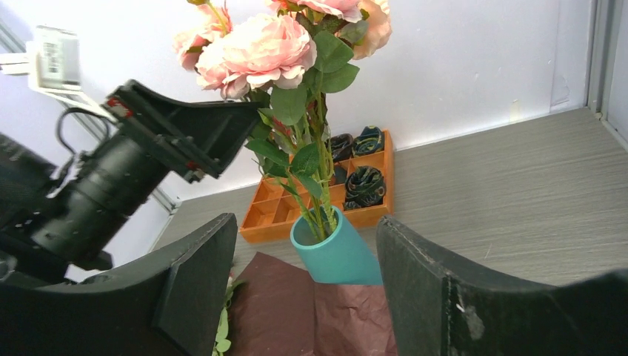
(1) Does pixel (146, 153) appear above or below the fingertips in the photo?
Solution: In the photo, pixel (146, 153) is above the fingertips.
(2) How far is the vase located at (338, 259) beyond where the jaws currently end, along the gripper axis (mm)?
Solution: 89 millimetres ahead.
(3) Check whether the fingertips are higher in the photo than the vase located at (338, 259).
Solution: Yes.
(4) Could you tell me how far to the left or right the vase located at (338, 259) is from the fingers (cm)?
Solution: Estimate: 3.6 centimetres to the right.
